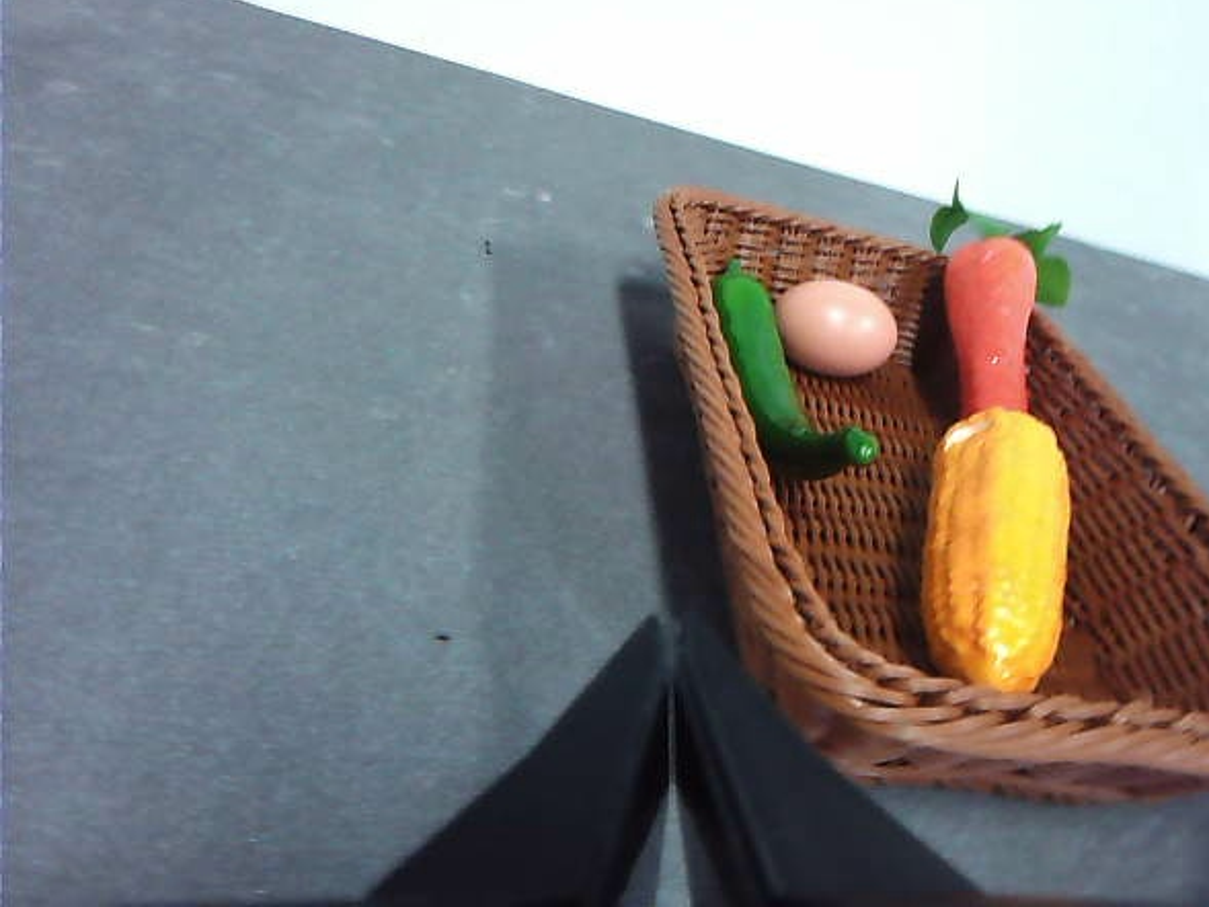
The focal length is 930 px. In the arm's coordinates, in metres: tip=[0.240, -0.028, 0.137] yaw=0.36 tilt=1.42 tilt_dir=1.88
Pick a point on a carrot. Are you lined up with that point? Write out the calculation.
Carrot: pixel (992, 271)
Going straight down, the gripper lands: below the image
Offset right in the image ≈ 0.161 m
Offset up in the image ≈ 0.318 m
Image right, in the arm's axes = (cos(yaw), sin(yaw)) = (cos(0.36), sin(0.36)) = (0.936, 0.352)
Image up, in the arm's axes = (-sin(yaw), cos(yaw)) = (-0.352, 0.936)
Move = offset right × image right + offset up × image up = 0.161 × (0.936, 0.352) + 0.318 × (-0.352, 0.936) = (0.039, 0.354) m
Target = tip + move = (0.240, -0.028) + (0.039, 0.354) = (0.279, 0.326) m
Distance to move = √(0.039² + 0.354²) = 0.356 m
Lined up (within 0.02 m)? 0.356 ≥ 0.02, so no
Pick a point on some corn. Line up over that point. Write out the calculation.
Corn: pixel (1000, 507)
Going straight down, the gripper lands: below the image
Offset right in the image ≈ 0.126 m
Offset up in the image ≈ 0.156 m
Image right, in the arm's axes = (cos(yaw), sin(yaw)) = (cos(0.36), sin(0.36)) = (0.936, 0.352)
Image up, in the arm's axes = (-sin(yaw), cos(yaw)) = (-0.352, 0.936)
Move = offset right × image right + offset up × image up = 0.126 × (0.936, 0.352) + 0.156 × (-0.352, 0.936) = (0.063, 0.190) m
Target = tip + move = (0.240, -0.028) + (0.063, 0.190) = (0.303, 0.162) m
Distance to move = √(0.063² + 0.190²) = 0.200 m
Lined up before moving (within 0.02 m)? 0.200 ≥ 0.02, so no
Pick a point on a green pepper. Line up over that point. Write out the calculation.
Green pepper: pixel (809, 454)
Going straight down, the gripper lands: below the image
Offset right in the image ≈ 0.068 m
Offset up in the image ≈ 0.178 m
Image right, in the arm's axes = (cos(yaw), sin(yaw)) = (cos(0.36), sin(0.36)) = (0.936, 0.352)
Image up, in the arm's axes = (-sin(yaw), cos(yaw)) = (-0.352, 0.936)
Move = offset right × image right + offset up × image up = 0.068 × (0.936, 0.352) + 0.178 × (-0.352, 0.936) = (0.001, 0.191) m
Target = tip + move = (0.240, -0.028) + (0.001, 0.191) = (0.241, 0.163) m
Distance to move = √(0.001² + 0.191²) = 0.191 m
Lined up before moving (within 0.02 m)? 0.191 ≥ 0.02, so no
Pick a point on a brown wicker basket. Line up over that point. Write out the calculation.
Brown wicker basket: pixel (1179, 686)
Going straight down, the gripper lands: below the image
Offset right in the image ≈ 0.201 m
Offset up in the image ≈ 0.133 m
Image right, in the arm's axes = (cos(yaw), sin(yaw)) = (cos(0.36), sin(0.36)) = (0.936, 0.352)
Image up, in the arm's axes = (-sin(yaw), cos(yaw)) = (-0.352, 0.936)
Move = offset right × image right + offset up × image up = 0.201 × (0.936, 0.352) + 0.133 × (-0.352, 0.936) = (0.141, 0.195) m
Target = tip + move = (0.240, -0.028) + (0.141, 0.195) = (0.381, 0.167) m
Distance to move = √(0.141² + 0.195²) = 0.241 m
Lined up before moving (within 0.02 m)? 0.241 ≥ 0.02, so no
